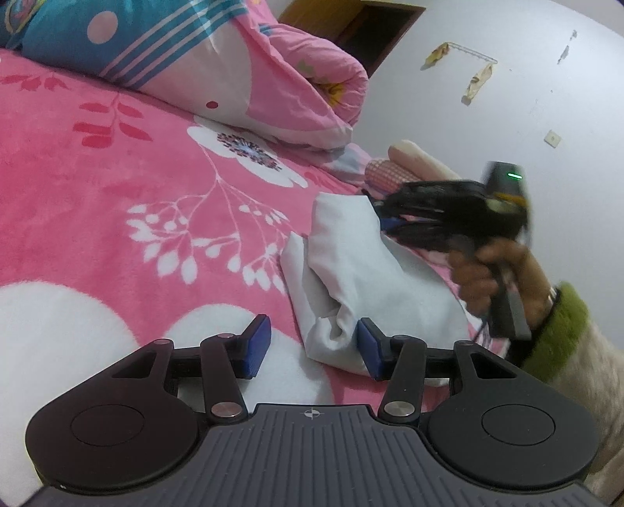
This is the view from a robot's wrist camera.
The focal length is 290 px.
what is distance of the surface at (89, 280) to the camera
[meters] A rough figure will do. Close to 0.10 m.
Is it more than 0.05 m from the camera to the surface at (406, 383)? Yes.
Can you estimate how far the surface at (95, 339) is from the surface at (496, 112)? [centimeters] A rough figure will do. I get 188 cm.
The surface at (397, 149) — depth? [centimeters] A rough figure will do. Somewhere near 65 cm.
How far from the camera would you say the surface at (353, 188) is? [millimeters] 810 mm or so.
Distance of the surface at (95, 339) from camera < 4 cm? No.
